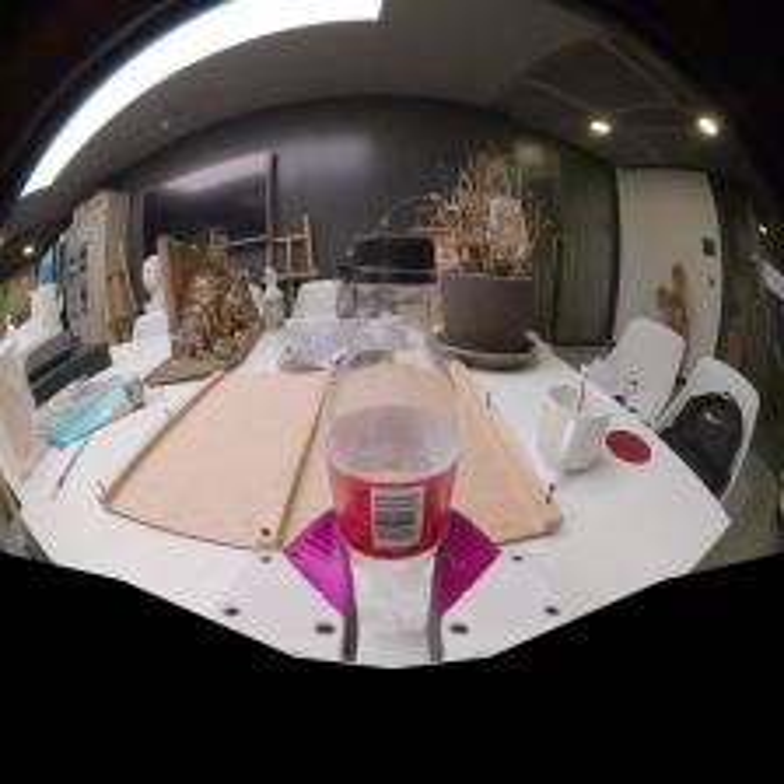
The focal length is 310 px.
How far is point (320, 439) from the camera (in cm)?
41.1
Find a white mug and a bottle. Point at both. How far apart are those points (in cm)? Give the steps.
White mug: pixel (568, 439), depth: about 28.6 cm
Bottle: pixel (390, 425), depth: about 8.6 cm
Gap in the image plane: about 19.3 cm
Depth gap = 28.6 - 8.6 = 20.0 cm
Straight-line distance = sqrt(gap in the image plane^2 + depth gap^2) = sqrt(19.3^2 + 20.0^2) = 27.8 cm
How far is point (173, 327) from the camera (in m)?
0.683
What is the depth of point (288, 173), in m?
2.006
